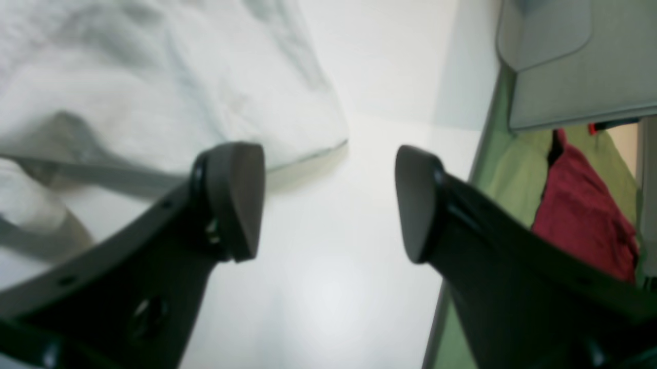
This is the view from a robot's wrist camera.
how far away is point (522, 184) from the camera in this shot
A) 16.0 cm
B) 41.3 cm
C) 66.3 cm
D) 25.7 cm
B) 41.3 cm
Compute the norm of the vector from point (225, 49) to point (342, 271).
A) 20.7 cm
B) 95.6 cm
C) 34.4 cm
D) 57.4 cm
A) 20.7 cm
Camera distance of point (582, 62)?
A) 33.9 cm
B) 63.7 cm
A) 33.9 cm
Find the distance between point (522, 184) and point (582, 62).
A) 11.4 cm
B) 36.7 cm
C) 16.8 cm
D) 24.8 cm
C) 16.8 cm
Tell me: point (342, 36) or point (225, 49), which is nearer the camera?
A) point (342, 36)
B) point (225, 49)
B) point (225, 49)
